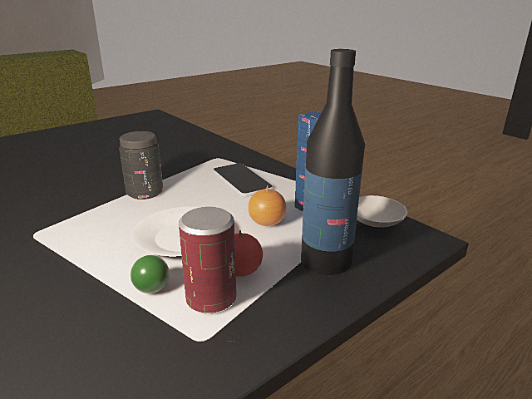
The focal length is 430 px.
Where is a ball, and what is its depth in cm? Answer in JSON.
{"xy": [150, 273], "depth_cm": 55.0}
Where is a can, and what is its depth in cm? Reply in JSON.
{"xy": [208, 258], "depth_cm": 50.1}
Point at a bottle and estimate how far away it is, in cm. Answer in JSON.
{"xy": [332, 174], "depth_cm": 54.8}
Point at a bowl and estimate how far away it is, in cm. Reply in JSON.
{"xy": [380, 211], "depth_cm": 78.2}
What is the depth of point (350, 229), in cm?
59.4
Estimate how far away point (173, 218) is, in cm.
74.2
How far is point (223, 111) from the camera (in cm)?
404.2
